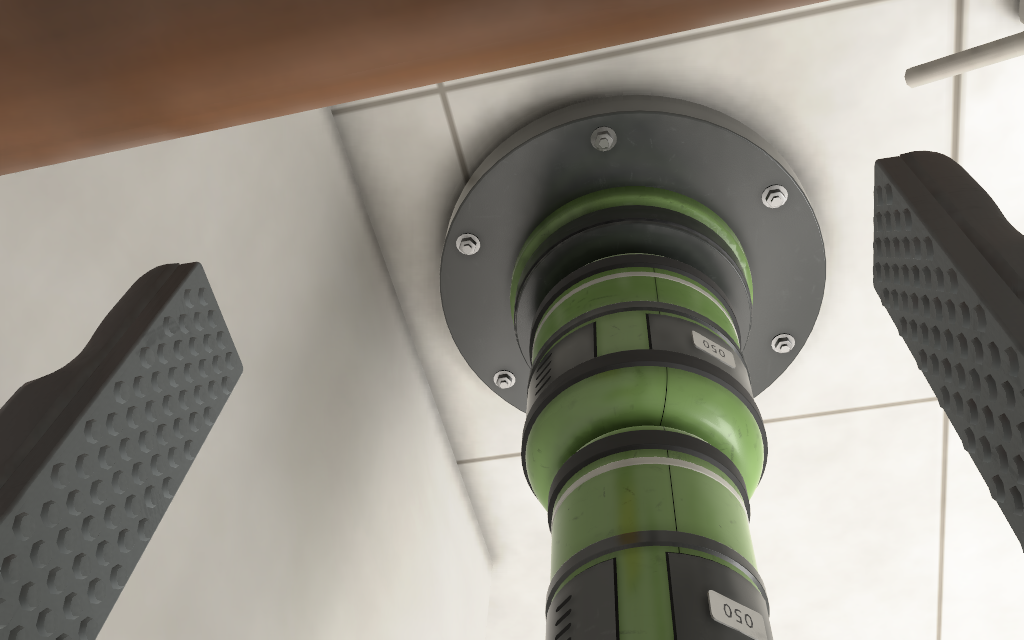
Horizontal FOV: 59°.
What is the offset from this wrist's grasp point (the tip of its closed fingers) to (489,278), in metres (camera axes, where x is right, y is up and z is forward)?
(-0.028, 0.038, 0.857)

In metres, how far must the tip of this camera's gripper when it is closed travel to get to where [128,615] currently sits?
0.448

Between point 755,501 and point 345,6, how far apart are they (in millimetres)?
1198

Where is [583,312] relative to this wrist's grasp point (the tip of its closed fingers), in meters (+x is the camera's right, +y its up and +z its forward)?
(0.061, -0.001, 0.673)

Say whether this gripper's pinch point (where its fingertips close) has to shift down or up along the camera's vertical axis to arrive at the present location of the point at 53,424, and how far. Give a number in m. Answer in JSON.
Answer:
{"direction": "down", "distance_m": 0.020}

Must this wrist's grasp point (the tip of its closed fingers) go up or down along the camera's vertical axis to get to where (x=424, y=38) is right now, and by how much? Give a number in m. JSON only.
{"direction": "up", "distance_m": 0.030}

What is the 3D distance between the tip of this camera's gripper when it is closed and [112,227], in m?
0.467

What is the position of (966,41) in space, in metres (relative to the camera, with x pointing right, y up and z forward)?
(0.435, 0.267, 0.875)

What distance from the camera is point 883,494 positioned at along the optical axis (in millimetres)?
1207

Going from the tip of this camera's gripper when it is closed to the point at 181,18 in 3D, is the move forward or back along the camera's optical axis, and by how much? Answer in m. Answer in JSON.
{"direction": "back", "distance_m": 0.026}

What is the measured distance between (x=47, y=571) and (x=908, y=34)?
934mm

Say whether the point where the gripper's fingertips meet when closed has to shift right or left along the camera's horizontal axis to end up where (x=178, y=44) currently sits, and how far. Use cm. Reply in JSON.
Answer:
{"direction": "left", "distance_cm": 4.8}

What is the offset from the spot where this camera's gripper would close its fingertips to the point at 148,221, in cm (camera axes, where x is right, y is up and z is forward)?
(-23.5, 5.5, 43.6)

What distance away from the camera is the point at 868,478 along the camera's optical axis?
46.96 inches

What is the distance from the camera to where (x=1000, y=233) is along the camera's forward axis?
0.107 metres

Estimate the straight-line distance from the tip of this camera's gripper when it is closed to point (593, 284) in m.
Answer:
0.707

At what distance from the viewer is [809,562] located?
4.224 ft

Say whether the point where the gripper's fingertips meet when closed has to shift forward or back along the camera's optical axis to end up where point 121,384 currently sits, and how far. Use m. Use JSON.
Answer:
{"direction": "back", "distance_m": 0.025}

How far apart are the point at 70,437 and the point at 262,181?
681mm

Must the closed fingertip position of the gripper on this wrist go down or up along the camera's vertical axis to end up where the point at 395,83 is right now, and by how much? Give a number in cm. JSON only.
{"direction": "up", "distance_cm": 2.6}
